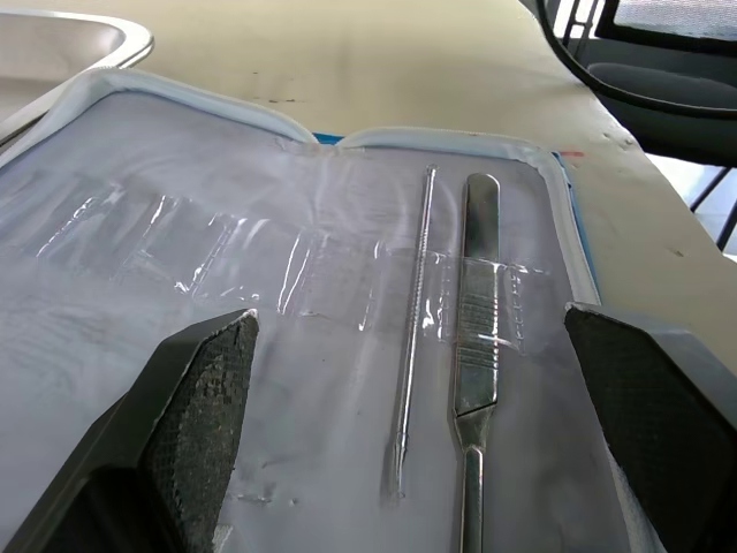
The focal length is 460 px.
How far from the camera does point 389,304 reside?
4.55 inches

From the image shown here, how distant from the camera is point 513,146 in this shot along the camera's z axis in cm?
17.1

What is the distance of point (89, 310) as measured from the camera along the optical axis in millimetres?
112

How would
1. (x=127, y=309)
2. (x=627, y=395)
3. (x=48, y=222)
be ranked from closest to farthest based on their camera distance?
(x=627, y=395) → (x=127, y=309) → (x=48, y=222)

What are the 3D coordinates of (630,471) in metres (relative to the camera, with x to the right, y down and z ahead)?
(0.045, 0.034, 0.076)

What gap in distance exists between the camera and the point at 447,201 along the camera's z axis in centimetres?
14.7

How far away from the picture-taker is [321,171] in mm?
160

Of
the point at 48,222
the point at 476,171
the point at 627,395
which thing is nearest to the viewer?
the point at 627,395

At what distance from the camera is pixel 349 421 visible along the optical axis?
9.3 centimetres

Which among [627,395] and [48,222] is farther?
[48,222]

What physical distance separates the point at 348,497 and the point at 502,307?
0.060 m

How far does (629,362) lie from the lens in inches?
2.96

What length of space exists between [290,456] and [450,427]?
0.106 feet

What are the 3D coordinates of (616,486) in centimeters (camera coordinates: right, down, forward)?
(4.5, 3.9, 8.2)

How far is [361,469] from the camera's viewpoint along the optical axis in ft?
0.281

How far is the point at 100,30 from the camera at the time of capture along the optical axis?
275mm

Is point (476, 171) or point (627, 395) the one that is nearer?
point (627, 395)

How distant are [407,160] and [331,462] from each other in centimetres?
11.1

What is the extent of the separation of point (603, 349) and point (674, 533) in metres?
0.030

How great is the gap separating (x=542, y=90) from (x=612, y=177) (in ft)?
0.282

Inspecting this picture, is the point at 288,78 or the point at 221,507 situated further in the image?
the point at 288,78

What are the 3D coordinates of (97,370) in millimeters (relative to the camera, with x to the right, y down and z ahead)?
(-60, 21, 100)

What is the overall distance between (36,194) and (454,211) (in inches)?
5.35
